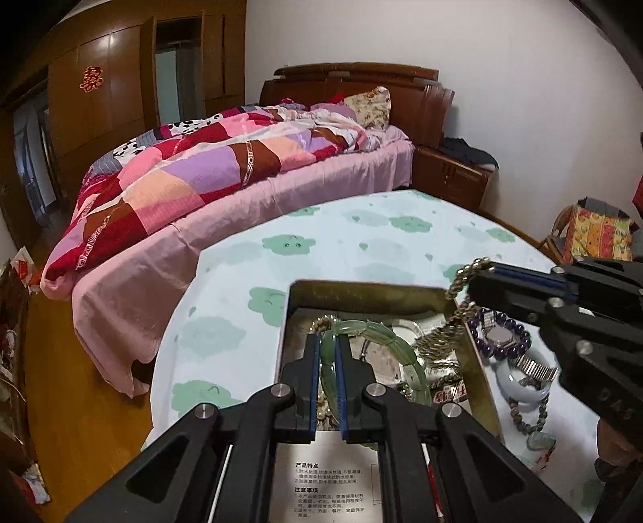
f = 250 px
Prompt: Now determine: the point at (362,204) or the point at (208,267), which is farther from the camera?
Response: point at (362,204)

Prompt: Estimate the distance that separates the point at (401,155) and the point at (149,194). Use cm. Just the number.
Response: 135.8

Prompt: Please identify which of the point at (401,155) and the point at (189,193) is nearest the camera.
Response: point at (189,193)

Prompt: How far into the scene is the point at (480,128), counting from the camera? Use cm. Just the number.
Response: 128.6

